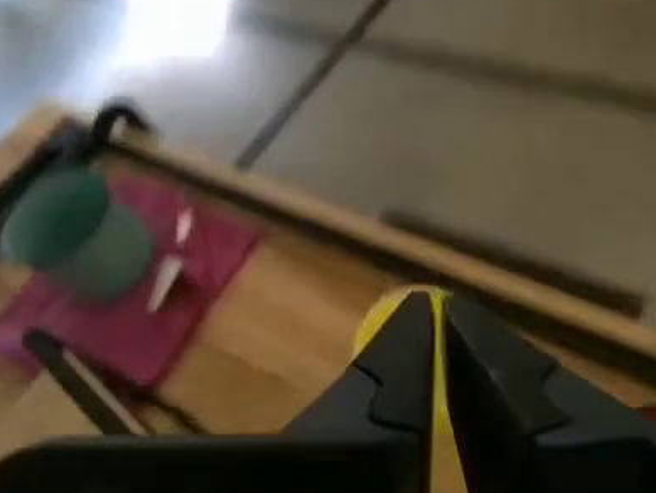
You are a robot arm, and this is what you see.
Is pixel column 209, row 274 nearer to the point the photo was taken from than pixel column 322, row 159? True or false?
true
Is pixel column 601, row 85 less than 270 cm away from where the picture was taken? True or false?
true
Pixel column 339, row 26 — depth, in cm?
220
